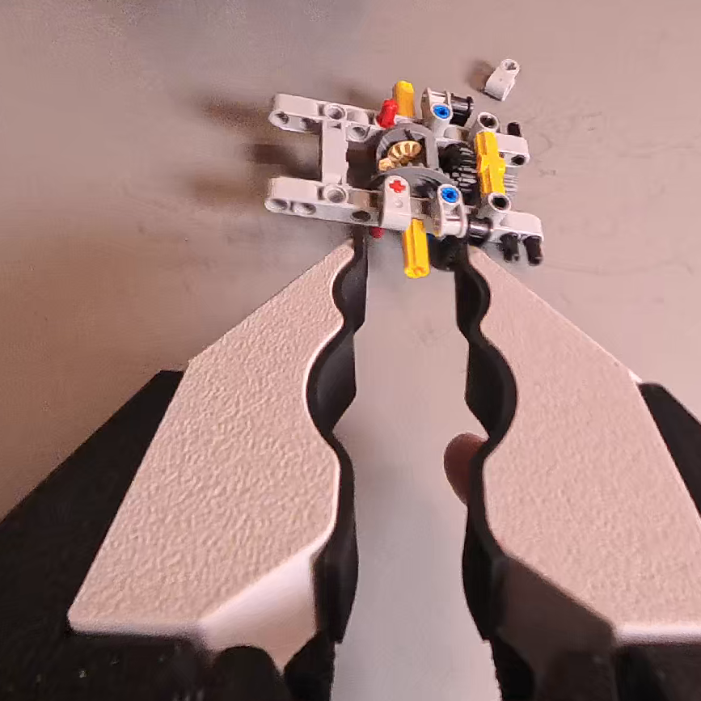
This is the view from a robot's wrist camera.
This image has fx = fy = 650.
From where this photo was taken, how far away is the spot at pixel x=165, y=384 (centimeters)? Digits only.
9.7
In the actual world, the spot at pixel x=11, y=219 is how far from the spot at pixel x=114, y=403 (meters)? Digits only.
0.070
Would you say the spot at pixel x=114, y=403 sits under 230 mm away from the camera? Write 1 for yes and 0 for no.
1
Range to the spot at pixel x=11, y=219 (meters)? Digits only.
0.206
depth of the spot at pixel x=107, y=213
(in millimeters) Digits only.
208
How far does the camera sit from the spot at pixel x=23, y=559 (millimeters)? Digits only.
75
